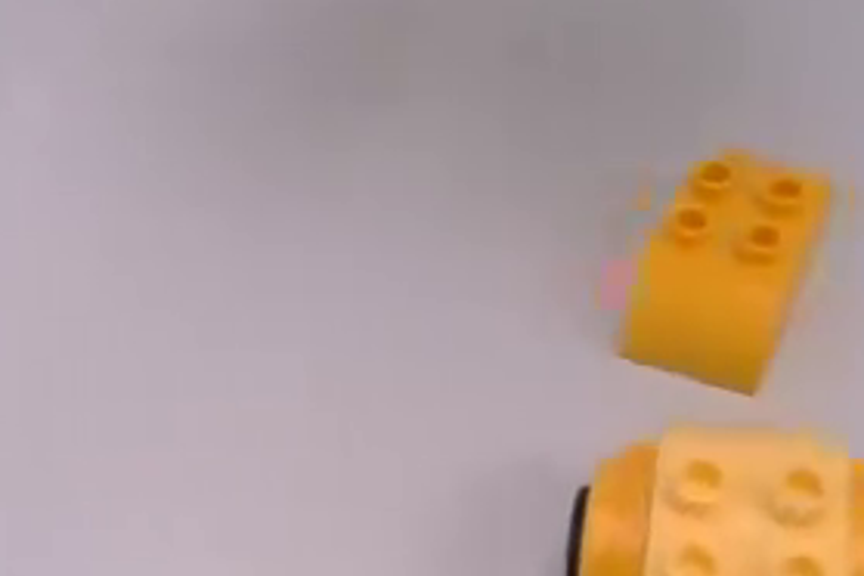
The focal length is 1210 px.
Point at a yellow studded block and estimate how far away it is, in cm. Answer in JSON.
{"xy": [723, 261], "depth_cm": 25.8}
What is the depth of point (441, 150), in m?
0.326
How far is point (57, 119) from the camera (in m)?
0.355
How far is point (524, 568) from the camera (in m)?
0.239
